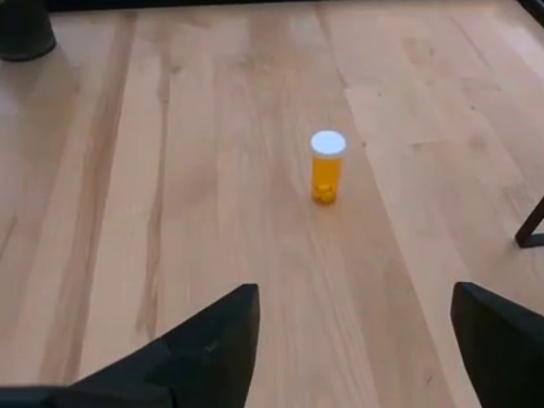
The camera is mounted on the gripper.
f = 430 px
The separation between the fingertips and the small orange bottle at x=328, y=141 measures 22.9 centimetres.
